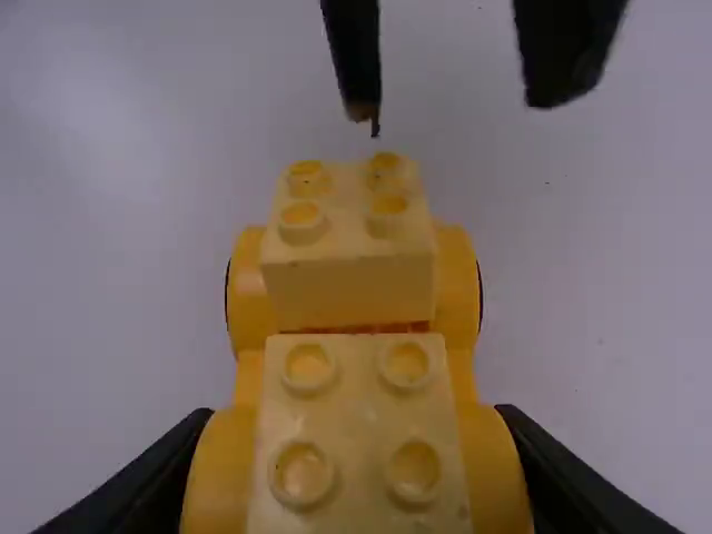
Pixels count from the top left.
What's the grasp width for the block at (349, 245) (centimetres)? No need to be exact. About 3 centimeters, judging by the image.
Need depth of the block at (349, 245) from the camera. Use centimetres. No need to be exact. It's 8 centimeters away.
